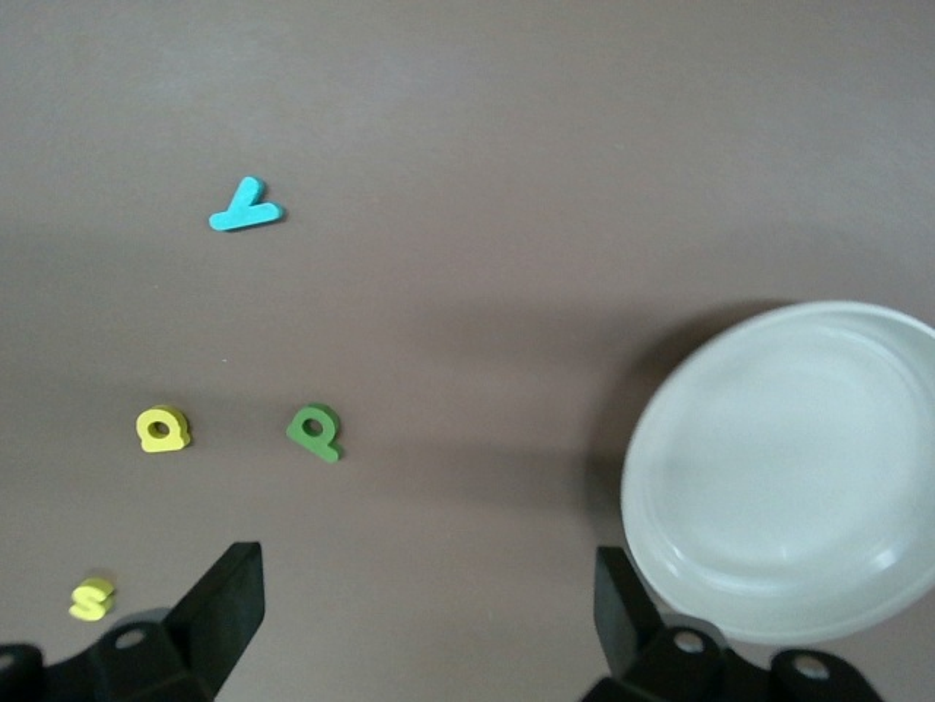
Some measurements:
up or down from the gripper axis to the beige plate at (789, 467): down
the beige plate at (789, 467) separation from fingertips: 24.8 cm
